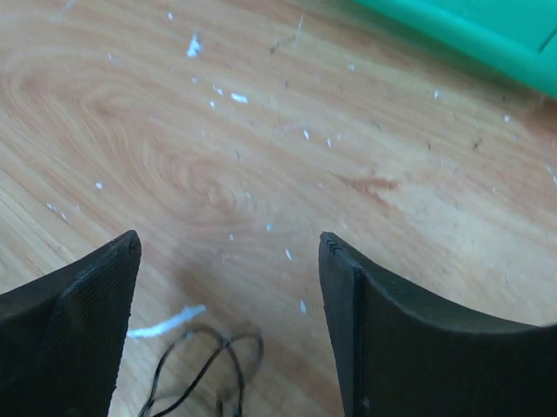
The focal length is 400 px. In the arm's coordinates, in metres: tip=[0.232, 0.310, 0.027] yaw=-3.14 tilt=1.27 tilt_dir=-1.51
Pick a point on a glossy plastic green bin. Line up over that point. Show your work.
Glossy plastic green bin: at (537, 22)
Where the gripper would land: (239, 255)
Error right in the image: about 0.111 m
Error up in the image: about 0.065 m
Image right, in the arm's axes = (cos(yaw), sin(yaw)) = (cos(-3.14), sin(-3.14)) = (-1.000, -0.002)
Image up, in the arm's axes = (-sin(yaw), cos(yaw)) = (0.002, -1.000)
Move = error right * image right + error up * image up = 0.111 * (-1.000, -0.002) + 0.065 * (0.002, -1.000) = (-0.111, -0.065) m
Target = tip + move = (0.232, 0.310) + (-0.111, -0.065) = (0.121, 0.245) m
Distance to move = sqrt((-0.111)^2 + (-0.065)^2) = 0.129 m
Already lined up (within 0.02 m)? 0.129 >= 0.02, so no
